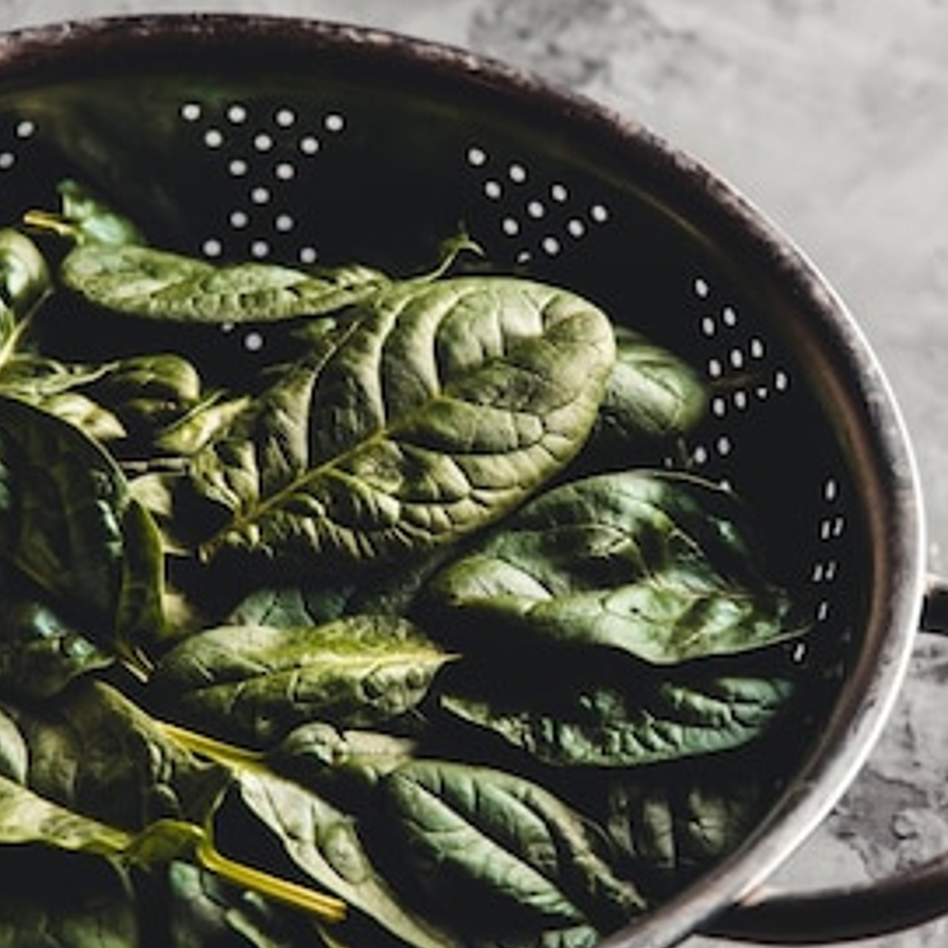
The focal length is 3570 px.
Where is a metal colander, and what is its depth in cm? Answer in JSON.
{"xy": [222, 197], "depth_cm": 72.6}
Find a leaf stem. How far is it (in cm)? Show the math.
Location: (271, 883)
Edges: (194, 848), (344, 918)
Apparent size = sqrt((344 - 194)^2 + (918 - 848)^2) = 166 px
Physical size: about 2.9 cm
Distance from the camera = focal length * physical size / apparent size = 3570 * 2.9 / 166 = 62.4 cm
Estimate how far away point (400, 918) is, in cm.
62.4
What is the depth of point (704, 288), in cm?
68.9
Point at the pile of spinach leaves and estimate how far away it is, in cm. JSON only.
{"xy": [197, 624], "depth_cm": 66.3}
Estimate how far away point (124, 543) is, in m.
0.64
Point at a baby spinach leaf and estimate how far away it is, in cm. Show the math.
Location: (411, 425)
Edges: (204, 550), (606, 323)
Apparent size = sqrt((606 - 204)^2 + (550 - 323)^2) = 462 px
Physical size: about 8.6 cm
Distance from the camera = focal length * physical size / apparent size = 3570 * 8.6 / 462 = 66.5 cm
